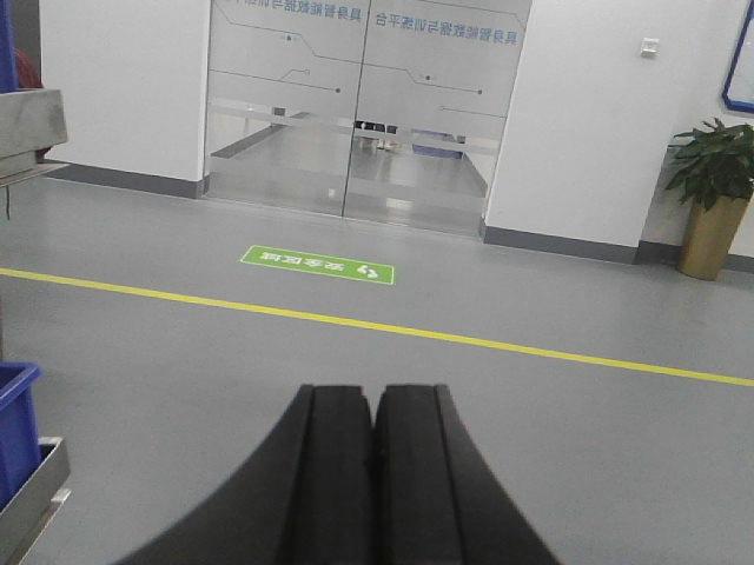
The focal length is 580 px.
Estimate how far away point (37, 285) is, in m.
2.281
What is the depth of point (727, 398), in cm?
216.5
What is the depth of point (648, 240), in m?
3.784
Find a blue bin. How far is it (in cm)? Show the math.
Pixel: (19, 447)
Edges: (20, 363), (20, 486)
Span in pixels = 486 - 363 = 123 px
True span ≈ 18.5 cm
Depth = focal length × true span / span in pixels = 580 × 18.5 / 123 = 87.2 cm
